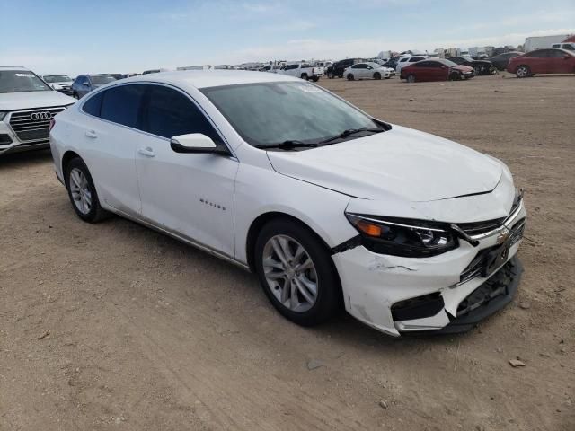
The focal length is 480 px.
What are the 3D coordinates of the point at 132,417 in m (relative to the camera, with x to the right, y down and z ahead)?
(-0.82, 1.07, 2.52)

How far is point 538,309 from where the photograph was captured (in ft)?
10.9

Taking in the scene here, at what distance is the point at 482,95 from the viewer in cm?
1817

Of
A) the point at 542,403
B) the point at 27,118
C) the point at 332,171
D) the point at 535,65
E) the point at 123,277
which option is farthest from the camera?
the point at 535,65

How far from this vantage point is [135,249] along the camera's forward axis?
468cm

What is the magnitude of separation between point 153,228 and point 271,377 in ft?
6.98

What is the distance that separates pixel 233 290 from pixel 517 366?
2074mm

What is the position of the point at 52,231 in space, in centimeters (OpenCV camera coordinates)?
(-260, 17, 527)

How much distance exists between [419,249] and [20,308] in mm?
3021

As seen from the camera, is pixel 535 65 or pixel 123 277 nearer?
pixel 123 277

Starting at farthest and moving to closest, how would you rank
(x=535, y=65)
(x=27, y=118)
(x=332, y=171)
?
(x=535, y=65), (x=27, y=118), (x=332, y=171)

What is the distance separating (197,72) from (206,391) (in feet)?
10.2

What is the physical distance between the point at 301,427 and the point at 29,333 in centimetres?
210

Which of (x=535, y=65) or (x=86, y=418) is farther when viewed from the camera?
(x=535, y=65)

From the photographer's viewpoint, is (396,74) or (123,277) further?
(396,74)

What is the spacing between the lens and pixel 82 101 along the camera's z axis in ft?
17.6

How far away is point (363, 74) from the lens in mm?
37781

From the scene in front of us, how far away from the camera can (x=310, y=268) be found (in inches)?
120

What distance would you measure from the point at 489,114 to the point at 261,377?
12.0 meters

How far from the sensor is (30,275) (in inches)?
166

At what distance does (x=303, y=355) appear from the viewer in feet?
9.77

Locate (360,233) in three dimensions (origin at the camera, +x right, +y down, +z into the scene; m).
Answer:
(0.42, 0.10, 2.72)

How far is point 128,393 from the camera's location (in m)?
2.70
